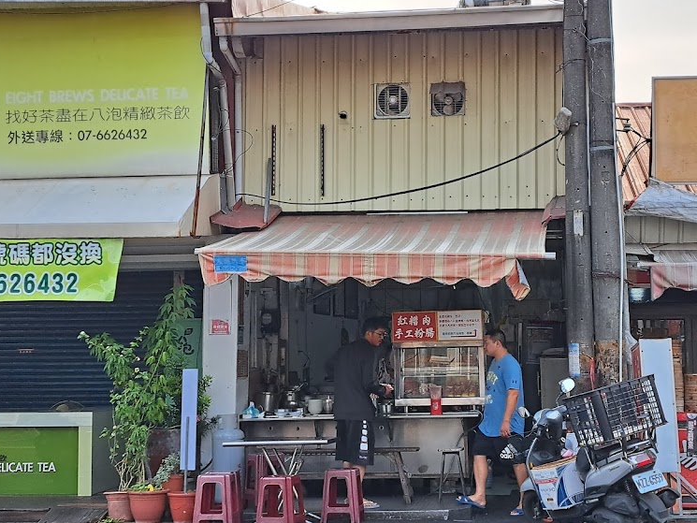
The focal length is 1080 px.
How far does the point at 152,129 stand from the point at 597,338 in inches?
215

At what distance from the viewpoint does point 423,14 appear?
11.4m

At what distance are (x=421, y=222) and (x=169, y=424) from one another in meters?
3.47

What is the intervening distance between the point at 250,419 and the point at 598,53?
5.30 m

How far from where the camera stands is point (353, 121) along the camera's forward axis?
12.3m

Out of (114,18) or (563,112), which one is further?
(114,18)

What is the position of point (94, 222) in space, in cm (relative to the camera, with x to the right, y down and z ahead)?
(-264, -41, 1125)

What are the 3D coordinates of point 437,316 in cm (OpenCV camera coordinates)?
(99, 61, 1198)

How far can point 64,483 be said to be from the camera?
12.1 m

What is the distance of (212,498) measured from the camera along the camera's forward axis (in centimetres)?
1058

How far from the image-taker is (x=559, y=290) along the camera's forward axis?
13.7m

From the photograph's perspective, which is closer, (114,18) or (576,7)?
(576,7)

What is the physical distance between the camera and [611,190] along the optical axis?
9.90 metres

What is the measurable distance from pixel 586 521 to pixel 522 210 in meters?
4.03

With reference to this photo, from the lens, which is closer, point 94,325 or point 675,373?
point 675,373

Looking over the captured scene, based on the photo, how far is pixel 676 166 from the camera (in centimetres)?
1122

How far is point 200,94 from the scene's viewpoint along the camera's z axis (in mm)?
12080

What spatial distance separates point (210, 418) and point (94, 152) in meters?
3.30

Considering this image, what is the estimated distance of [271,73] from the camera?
40.7ft

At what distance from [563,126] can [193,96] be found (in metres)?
4.32

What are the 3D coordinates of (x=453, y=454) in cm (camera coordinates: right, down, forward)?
(115, 211, 1181)
